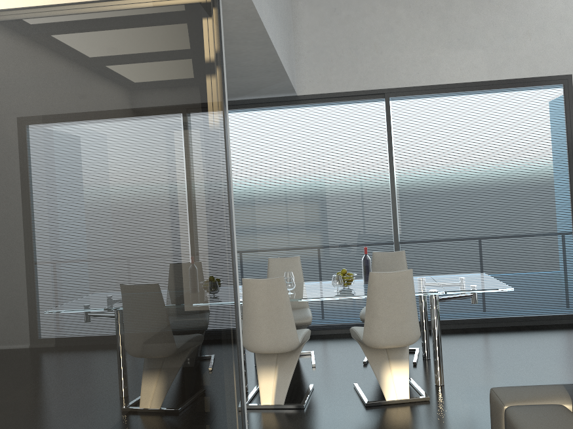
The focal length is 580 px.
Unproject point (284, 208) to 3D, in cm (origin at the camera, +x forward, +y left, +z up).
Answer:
(659, 2, 7)

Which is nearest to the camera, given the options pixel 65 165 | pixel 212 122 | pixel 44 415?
pixel 44 415

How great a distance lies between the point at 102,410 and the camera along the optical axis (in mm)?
1487

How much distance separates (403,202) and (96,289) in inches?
207

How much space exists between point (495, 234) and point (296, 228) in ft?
7.20

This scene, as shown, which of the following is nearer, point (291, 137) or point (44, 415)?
point (44, 415)

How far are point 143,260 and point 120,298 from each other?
211mm

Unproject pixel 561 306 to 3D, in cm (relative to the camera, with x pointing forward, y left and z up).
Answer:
(627, -299, -100)

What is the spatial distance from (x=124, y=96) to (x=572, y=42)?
5.90 m

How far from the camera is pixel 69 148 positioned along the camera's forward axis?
1383mm

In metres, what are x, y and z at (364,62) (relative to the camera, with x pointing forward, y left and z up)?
(6.43, -0.87, 1.70)

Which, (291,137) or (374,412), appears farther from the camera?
(291,137)

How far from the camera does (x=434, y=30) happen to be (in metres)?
6.34

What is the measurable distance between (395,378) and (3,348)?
11.7 feet

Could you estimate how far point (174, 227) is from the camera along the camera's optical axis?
218 cm

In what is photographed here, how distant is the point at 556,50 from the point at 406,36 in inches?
64.1

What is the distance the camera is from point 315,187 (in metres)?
6.52

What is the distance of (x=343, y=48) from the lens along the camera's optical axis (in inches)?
254

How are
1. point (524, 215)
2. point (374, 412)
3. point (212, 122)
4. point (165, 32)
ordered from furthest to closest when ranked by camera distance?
point (524, 215) > point (374, 412) > point (212, 122) > point (165, 32)

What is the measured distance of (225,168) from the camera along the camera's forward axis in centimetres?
315

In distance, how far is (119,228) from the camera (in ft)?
5.44

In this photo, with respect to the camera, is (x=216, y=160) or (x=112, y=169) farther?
(x=216, y=160)

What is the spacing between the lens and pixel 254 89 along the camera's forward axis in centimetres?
604
